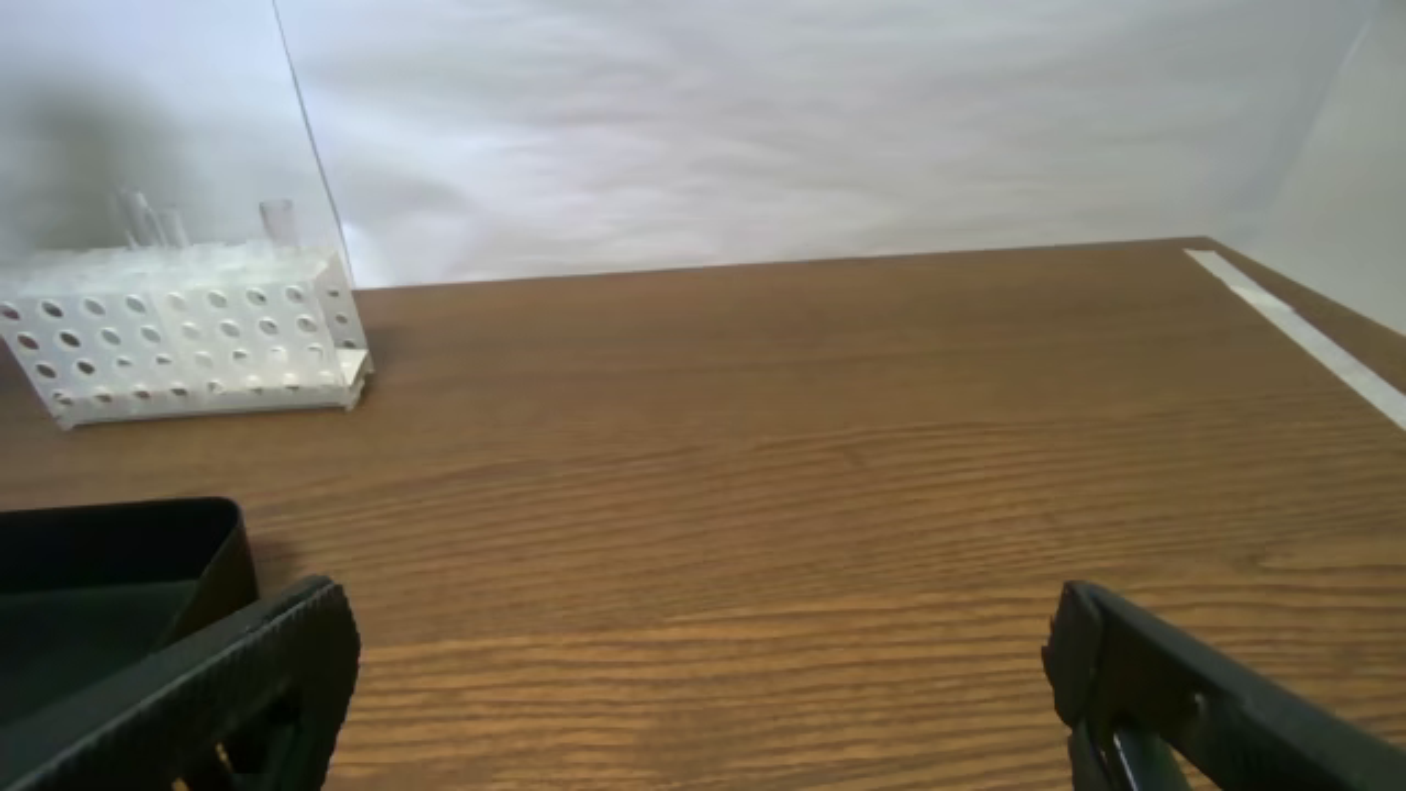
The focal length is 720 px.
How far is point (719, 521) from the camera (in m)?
0.360
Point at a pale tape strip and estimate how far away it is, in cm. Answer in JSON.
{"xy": [1358, 376], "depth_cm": 46.4}
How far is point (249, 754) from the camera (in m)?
0.077
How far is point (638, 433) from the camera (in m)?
0.424
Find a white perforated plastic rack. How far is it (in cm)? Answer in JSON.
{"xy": [207, 328], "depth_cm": 42.0}
